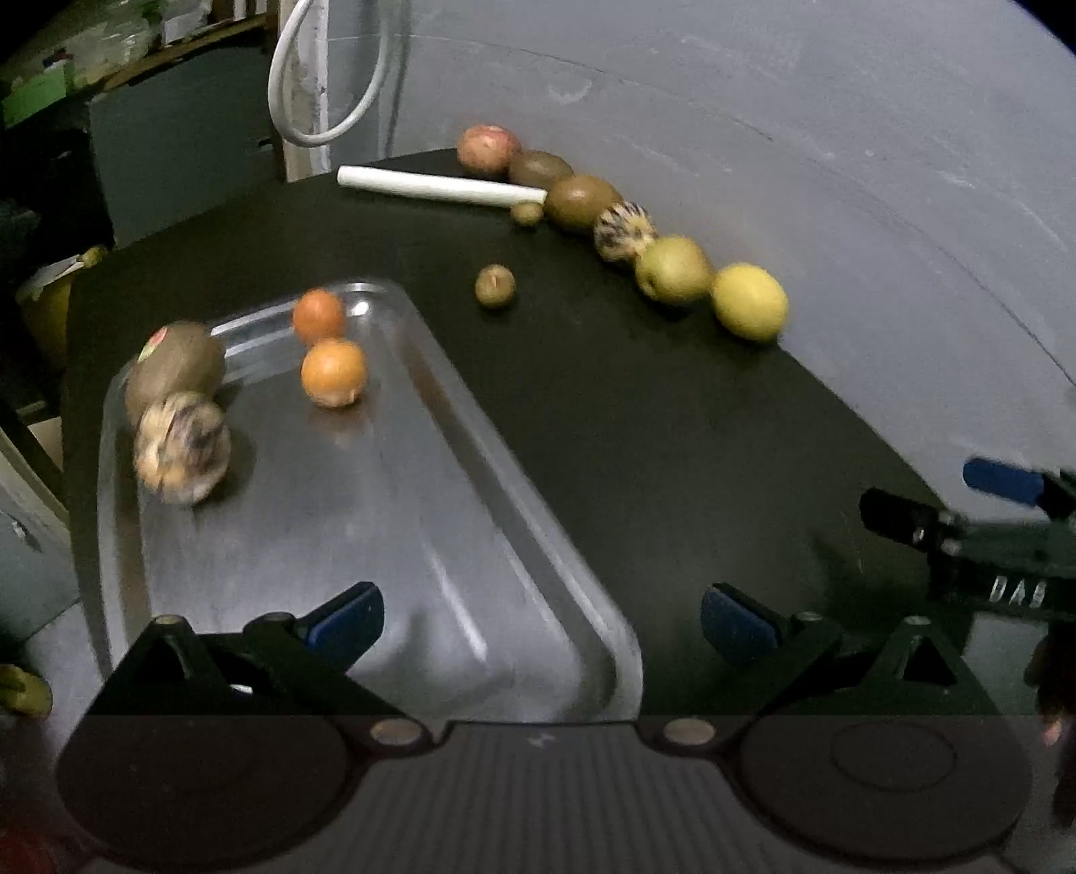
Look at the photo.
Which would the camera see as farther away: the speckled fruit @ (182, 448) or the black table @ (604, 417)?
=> the black table
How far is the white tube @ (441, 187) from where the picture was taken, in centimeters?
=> 39.7 centimeters
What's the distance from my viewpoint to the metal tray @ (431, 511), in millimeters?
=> 226 millimeters
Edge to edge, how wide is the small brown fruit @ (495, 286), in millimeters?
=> 26 millimeters
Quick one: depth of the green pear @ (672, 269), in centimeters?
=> 31.8 centimeters
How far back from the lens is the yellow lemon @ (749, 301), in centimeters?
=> 31.6 centimeters
